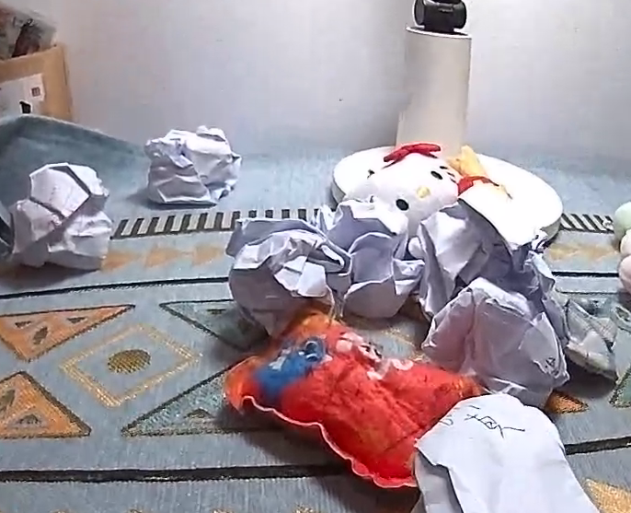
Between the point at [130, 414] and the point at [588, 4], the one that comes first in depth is the point at [130, 414].
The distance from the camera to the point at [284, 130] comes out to 0.440 m.
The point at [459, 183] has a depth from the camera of 0.287 m.
